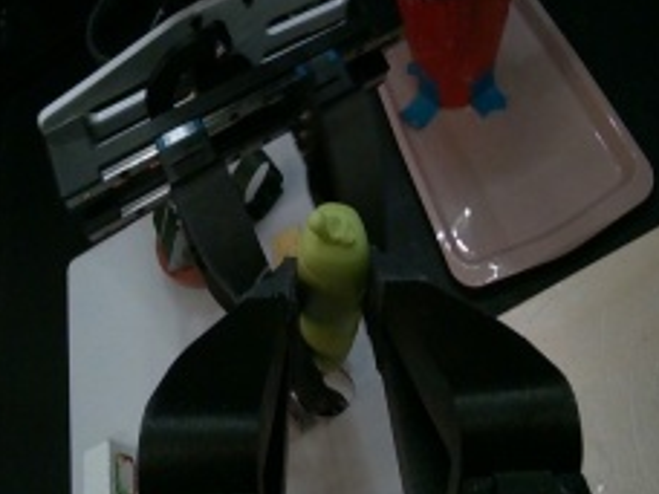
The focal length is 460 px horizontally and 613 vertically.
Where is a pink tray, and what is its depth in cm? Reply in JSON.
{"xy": [507, 192], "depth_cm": 34.1}
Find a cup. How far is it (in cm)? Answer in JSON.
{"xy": [455, 36], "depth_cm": 31.5}
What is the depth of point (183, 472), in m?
0.070
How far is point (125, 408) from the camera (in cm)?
36.1
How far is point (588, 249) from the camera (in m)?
0.312
